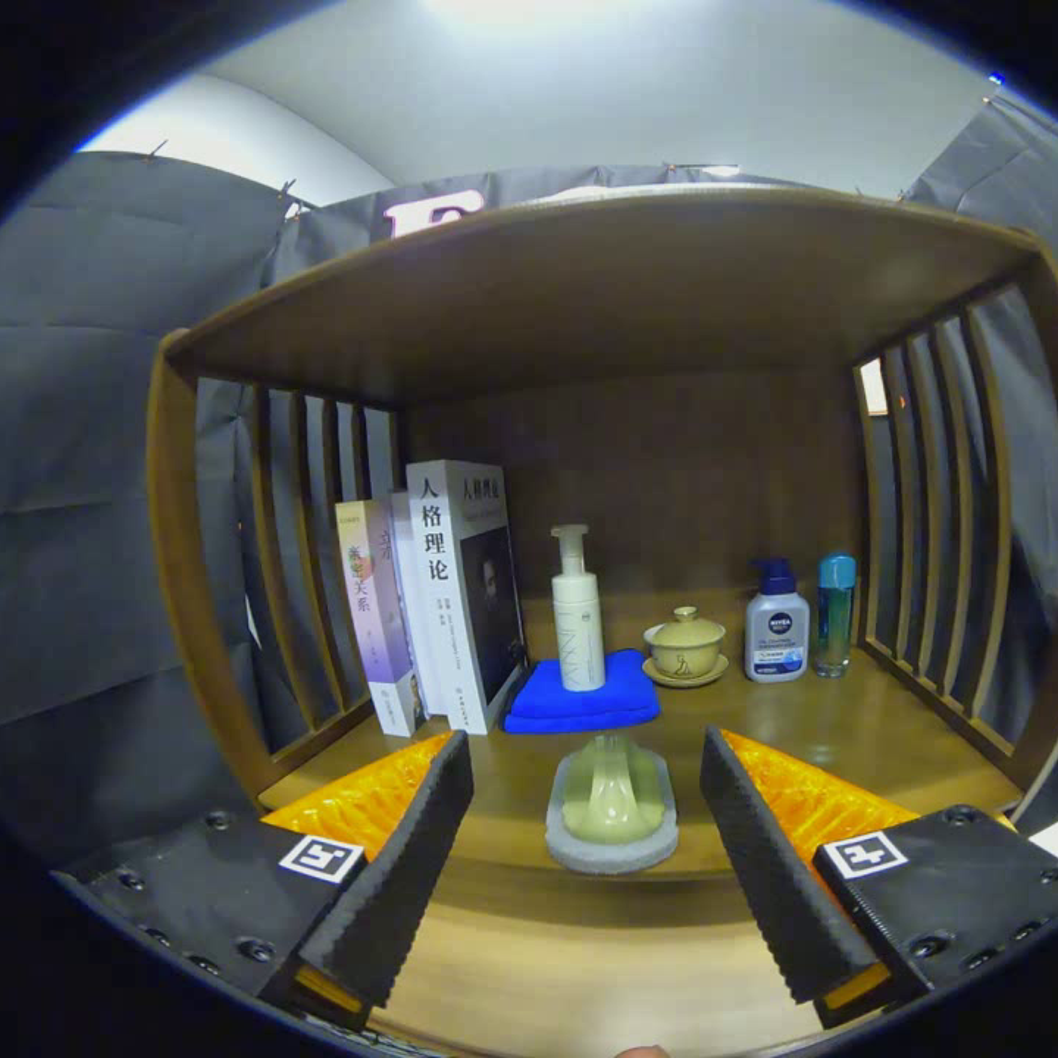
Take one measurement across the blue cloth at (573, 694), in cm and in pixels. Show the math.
True size ≈ 12.4 cm
Edges: (513, 702), (653, 685)
Size in the image = √((653 − 513)² + (702 − 685)²) = 141 px
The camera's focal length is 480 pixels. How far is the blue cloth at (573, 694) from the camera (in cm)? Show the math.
Depth = focal length × true size / size in the image = 480 × 12.4 / 141 = 42.2 cm
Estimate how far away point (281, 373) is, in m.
0.30
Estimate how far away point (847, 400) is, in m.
0.46
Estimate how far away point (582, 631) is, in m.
0.43
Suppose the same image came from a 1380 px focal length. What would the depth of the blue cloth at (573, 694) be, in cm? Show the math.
Depth = focal length × true size / size in the image = 1380 × 12.4 / 141 = 121.4 cm
